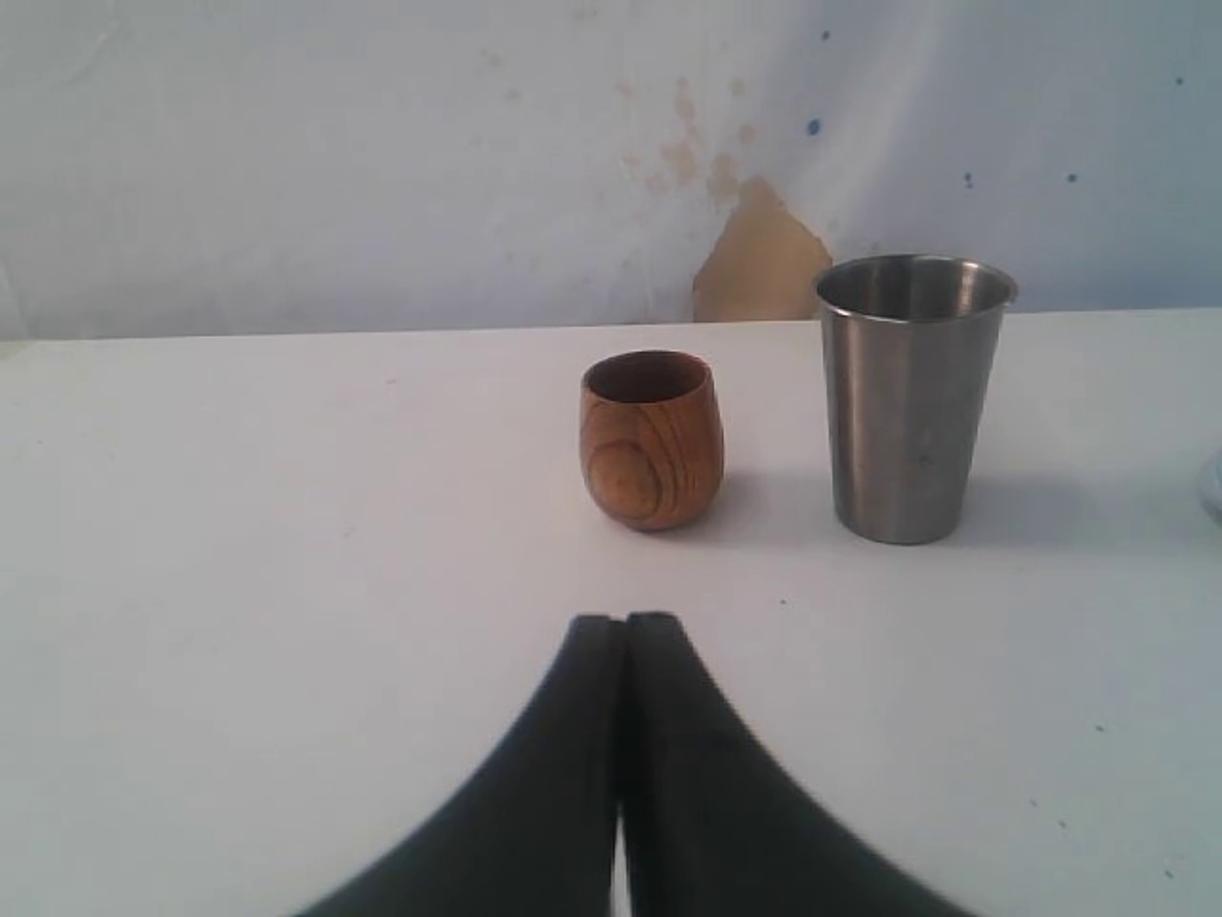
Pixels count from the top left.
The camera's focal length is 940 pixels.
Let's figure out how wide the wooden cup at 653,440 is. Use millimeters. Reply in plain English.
I'd say 69 millimetres.
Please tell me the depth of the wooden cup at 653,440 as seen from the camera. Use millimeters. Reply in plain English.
429 millimetres, roughly.
